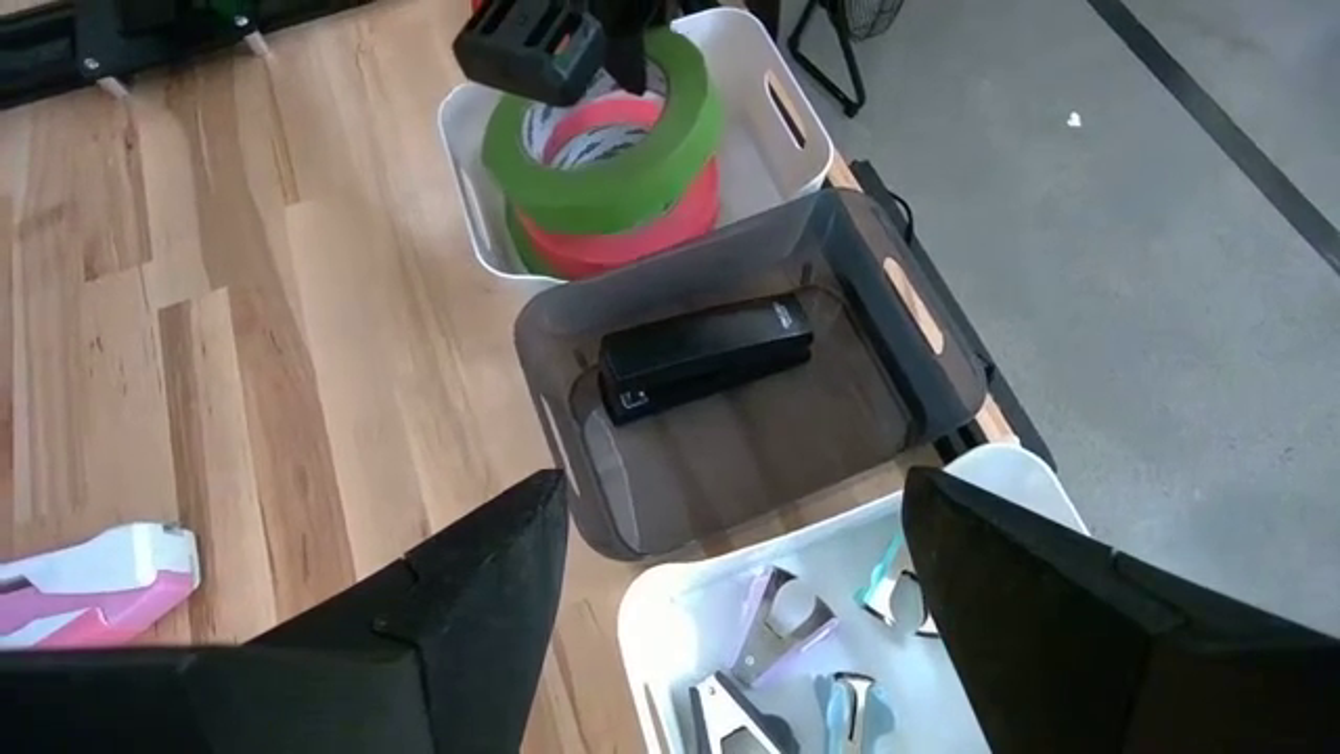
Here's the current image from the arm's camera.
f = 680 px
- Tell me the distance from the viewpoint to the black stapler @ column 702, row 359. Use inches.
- Estimated at 14.0 in.
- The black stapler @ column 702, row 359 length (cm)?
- It comes to about 11.7 cm.
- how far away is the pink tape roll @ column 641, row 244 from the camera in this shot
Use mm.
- About 364 mm from the camera.
